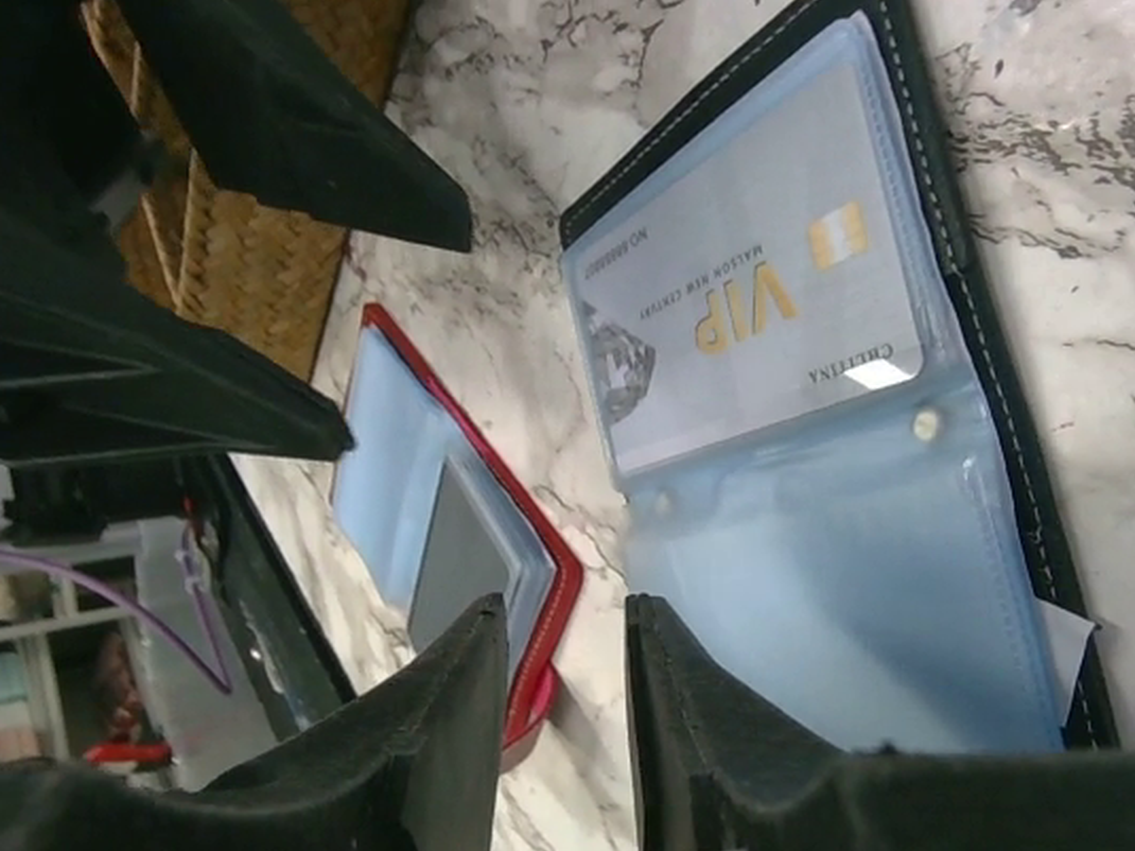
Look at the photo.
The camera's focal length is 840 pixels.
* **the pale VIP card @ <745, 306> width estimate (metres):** 0.054
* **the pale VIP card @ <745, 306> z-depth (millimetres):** 161
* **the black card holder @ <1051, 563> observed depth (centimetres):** 12.9
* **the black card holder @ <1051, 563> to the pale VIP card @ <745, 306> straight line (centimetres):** 7.1
